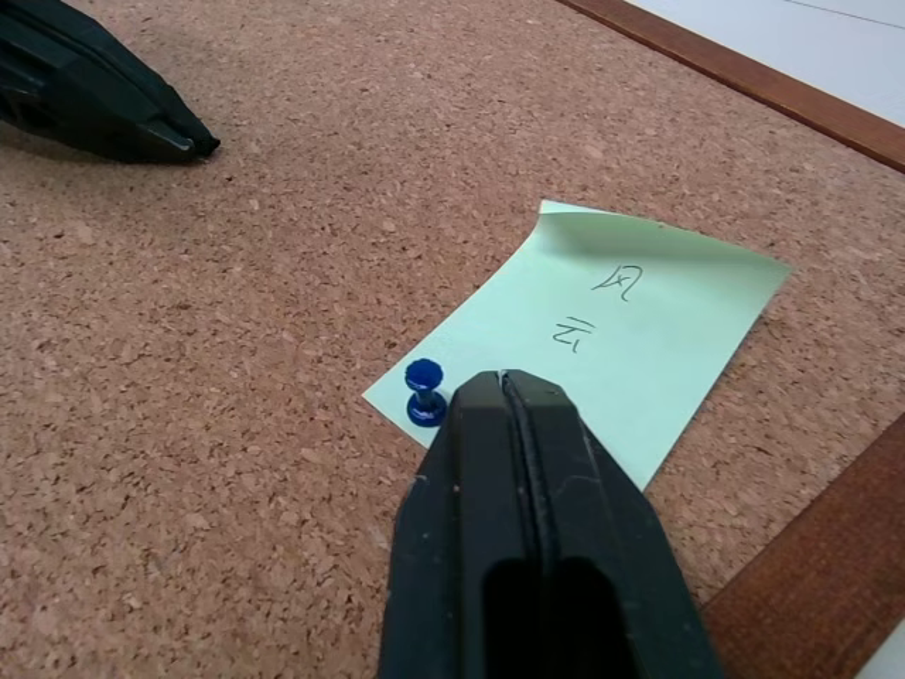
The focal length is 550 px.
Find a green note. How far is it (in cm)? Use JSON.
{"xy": [629, 333], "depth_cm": 11.9}
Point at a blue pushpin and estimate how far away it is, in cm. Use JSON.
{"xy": [422, 395], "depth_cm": 10.1}
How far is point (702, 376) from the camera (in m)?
0.111
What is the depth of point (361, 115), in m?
0.171
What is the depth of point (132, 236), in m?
0.136
